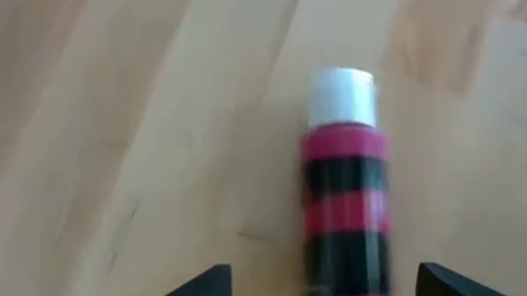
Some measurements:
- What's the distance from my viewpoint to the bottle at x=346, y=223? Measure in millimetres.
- Around 149 mm.
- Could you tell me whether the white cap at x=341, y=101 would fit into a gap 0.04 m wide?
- Yes.
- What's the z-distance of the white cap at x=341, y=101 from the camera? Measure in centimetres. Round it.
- Around 16 cm.
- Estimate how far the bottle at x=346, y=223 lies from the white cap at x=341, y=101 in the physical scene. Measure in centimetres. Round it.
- Around 5 cm.
